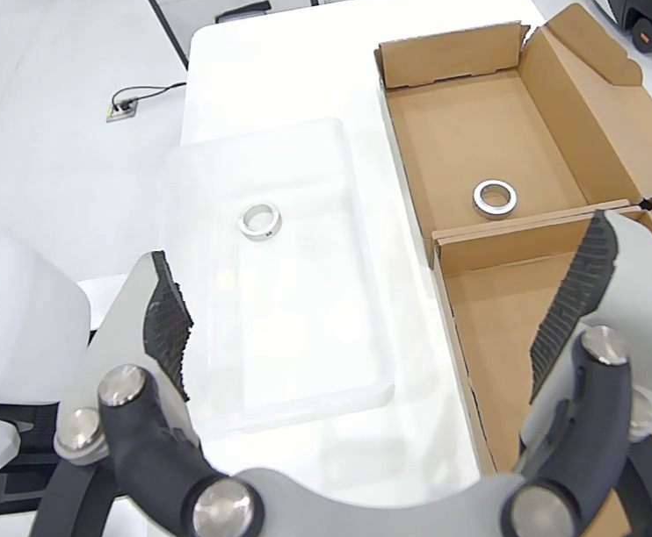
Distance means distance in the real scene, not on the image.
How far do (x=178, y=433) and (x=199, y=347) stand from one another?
40.8cm

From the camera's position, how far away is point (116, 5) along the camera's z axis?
6.813ft

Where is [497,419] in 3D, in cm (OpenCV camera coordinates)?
(15.1, 13.8, 37.8)

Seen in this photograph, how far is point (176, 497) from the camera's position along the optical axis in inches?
2.71

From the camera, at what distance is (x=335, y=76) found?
62.9 centimetres

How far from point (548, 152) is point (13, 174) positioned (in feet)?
6.014

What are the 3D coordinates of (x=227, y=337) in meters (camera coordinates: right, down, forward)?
(-0.106, 0.071, 0.472)

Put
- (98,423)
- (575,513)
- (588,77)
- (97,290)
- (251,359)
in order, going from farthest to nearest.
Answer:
(97,290), (588,77), (251,359), (98,423), (575,513)

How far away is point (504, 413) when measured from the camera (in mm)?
379

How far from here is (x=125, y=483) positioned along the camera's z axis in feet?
0.243

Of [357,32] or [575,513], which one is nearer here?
[575,513]

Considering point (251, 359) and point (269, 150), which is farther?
point (269, 150)

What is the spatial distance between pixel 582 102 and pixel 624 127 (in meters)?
0.072

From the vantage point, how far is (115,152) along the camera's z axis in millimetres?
1617

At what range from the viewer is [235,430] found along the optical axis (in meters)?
0.430

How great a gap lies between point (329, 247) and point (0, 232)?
33.6 cm

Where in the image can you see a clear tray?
(302, 342)

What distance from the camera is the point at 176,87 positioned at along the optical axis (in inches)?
67.66
